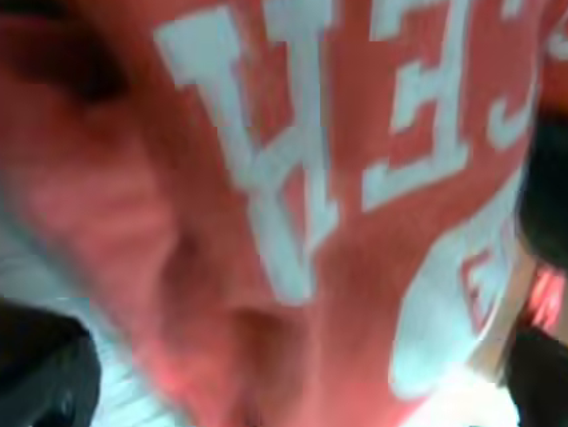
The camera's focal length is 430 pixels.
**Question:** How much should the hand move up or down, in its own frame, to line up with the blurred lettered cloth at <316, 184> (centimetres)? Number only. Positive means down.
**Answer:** -3.6

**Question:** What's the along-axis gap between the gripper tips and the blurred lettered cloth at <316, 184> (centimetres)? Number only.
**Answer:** 0.9

